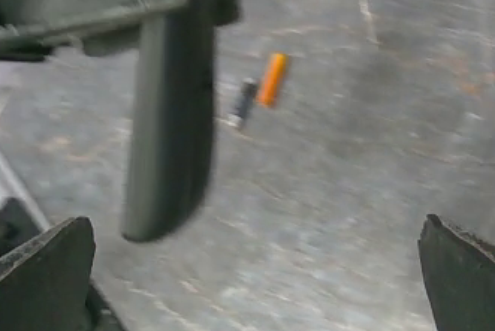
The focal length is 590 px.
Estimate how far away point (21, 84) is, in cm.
67.3
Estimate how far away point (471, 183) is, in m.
0.358
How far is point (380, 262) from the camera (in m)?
0.373
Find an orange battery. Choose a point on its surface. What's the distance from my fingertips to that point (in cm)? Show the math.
Where the fingertips would meet: at (253, 228), depth ≈ 14.9 cm
Orange battery: at (280, 62), depth ≈ 46.2 cm
Forward = object depth - fingertip depth = 46.2 - 14.9 = 31.3 cm
Right of the fingertips ≈ 1.7 cm
Down from the fingertips ≈ -9.3 cm
Total distance = √(forward² + right² + down²) = √(31.3² + 1.7² + (-9.3)²) = 32.7 cm
